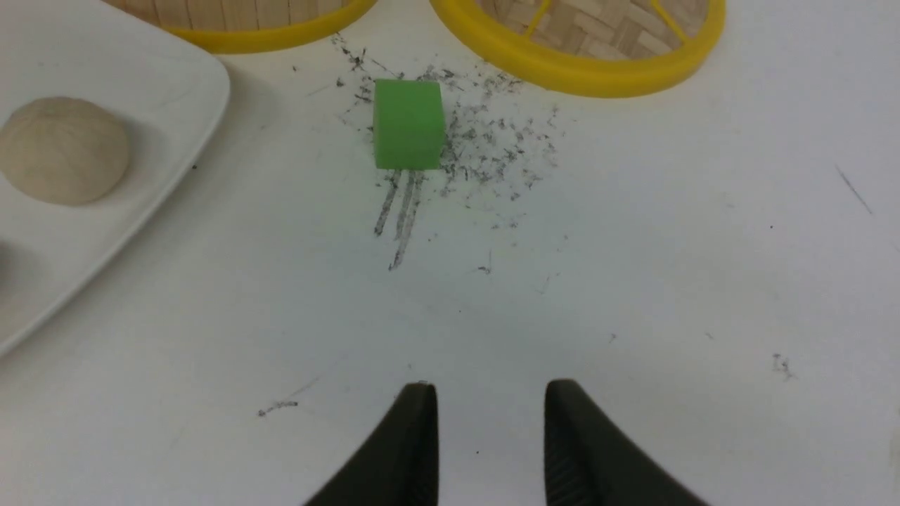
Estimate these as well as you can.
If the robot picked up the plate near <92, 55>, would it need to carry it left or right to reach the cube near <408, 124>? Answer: right
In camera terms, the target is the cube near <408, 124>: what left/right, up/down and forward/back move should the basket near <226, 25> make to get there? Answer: 10.5 cm right, 6.2 cm down, 3.3 cm back
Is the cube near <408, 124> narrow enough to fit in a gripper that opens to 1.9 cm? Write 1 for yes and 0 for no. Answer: 0
